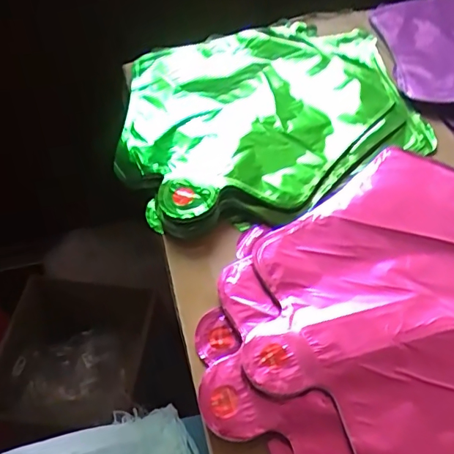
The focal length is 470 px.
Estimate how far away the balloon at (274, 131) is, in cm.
42.0
